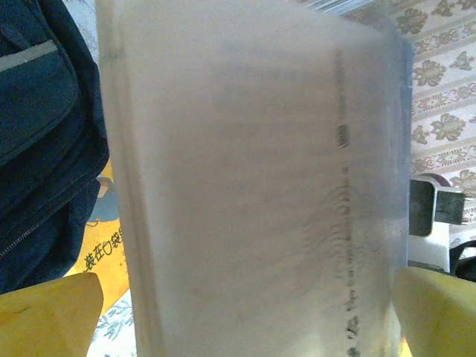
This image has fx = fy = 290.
**Tell me how far into the scene the bag at pixel column 53, row 143 sits, measured from the camera. A rough figure will do. Say it as you would aloud.**
Twenty-four centimetres.

**How far do the fingertips need to slide left or right to match up with the bag at pixel column 53, row 143? A rough figure will do. Say it as you would aloud.**
Sixteen centimetres to the left.

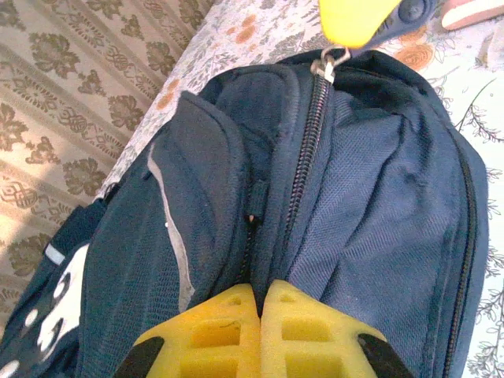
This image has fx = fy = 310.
**Tell me how far into the scene the metal zip slider at pixel column 323, row 67 sits, measured from the camera. A rough figure will do. Say it as you would aloud.**
Thirteen centimetres.

**How far do the fingertips need to slide left or right to match up with the metal zip slider at pixel column 323, row 67? A rough figure will do. Say it as you would aloud.**
Three centimetres to the right.

